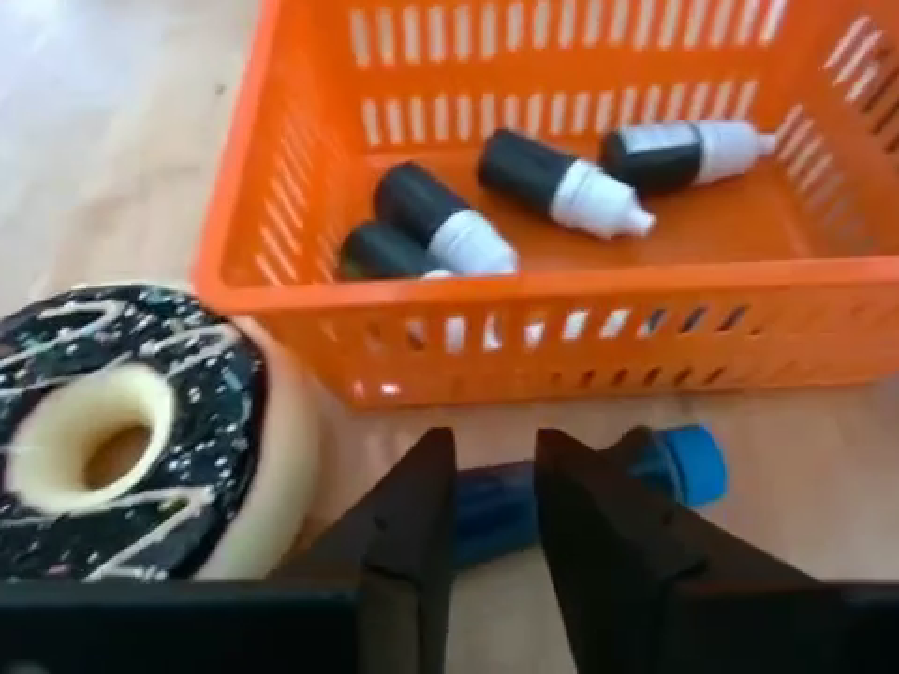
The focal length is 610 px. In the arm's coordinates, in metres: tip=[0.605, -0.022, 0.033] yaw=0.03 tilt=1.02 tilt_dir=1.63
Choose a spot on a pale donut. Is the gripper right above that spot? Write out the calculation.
Pale donut: at (107, 395)
Where the gripper would land: (490, 478)
Gap right in the picture: about -0.076 m
Gap up in the picture: about 0.013 m
Picture right, in the arm's axes = (cos(yaw), sin(yaw)) = (cos(0.03), sin(0.03)) = (1.000, 0.030)
Picture up, in the arm's axes = (-sin(yaw), cos(yaw)) = (-0.030, 1.000)
Move = gap right * picture right + gap up * picture up = -0.076 * (1.000, 0.030) + 0.013 * (-0.030, 1.000) = (-0.076, 0.011) m
Target = tip + move = (0.605, -0.022) + (-0.076, 0.011) = (0.529, -0.011) m
Distance to move = sqrt((-0.076)^2 + 0.011^2) = 0.077 m
Lined up (within 0.02 m)? 0.077 >= 0.02, so no
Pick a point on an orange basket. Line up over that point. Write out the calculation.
Orange basket: at (815, 270)
Where the gripper would land: (490, 478)
Gap right in the picture: about 0.048 m
Gap up in the picture: about 0.012 m
Picture right, in the arm's axes = (cos(yaw), sin(yaw)) = (cos(0.03), sin(0.03)) = (1.000, 0.030)
Picture up, in the arm's axes = (-sin(yaw), cos(yaw)) = (-0.030, 1.000)
Move = gap right * picture right + gap up * picture up = 0.048 * (1.000, 0.030) + 0.012 * (-0.030, 1.000) = (0.048, 0.013) m
Target = tip + move = (0.605, -0.022) + (0.048, 0.013) = (0.653, -0.009) m
Distance to move = sqrt(0.048^2 + 0.013^2) = 0.050 m
Lined up to begin with (within 0.02 m)? 0.050 >= 0.02, so no
